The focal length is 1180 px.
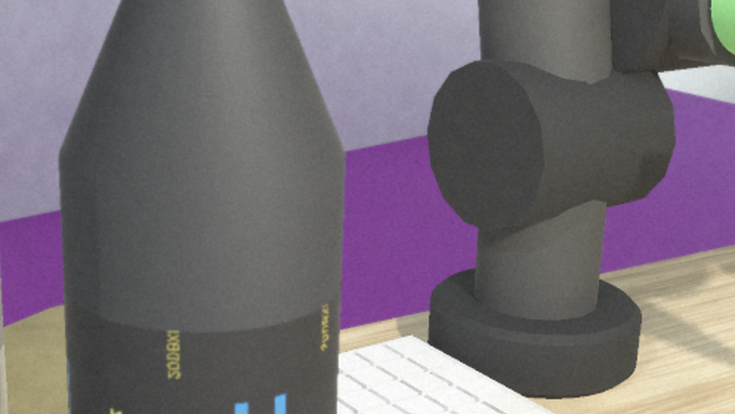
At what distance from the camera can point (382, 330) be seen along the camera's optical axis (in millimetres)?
679

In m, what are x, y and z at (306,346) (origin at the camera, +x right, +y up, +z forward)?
(-0.016, -0.036, 0.302)

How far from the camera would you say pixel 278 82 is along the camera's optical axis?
11.31 inches

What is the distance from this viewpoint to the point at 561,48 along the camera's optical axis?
0.58 metres

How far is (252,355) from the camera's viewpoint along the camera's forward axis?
0.956 ft

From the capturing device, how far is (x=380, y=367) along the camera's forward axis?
0.59 meters

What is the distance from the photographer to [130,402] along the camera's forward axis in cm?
29.4

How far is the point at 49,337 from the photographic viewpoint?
2.115ft

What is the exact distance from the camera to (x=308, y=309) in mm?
300

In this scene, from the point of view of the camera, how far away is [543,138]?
1.827ft
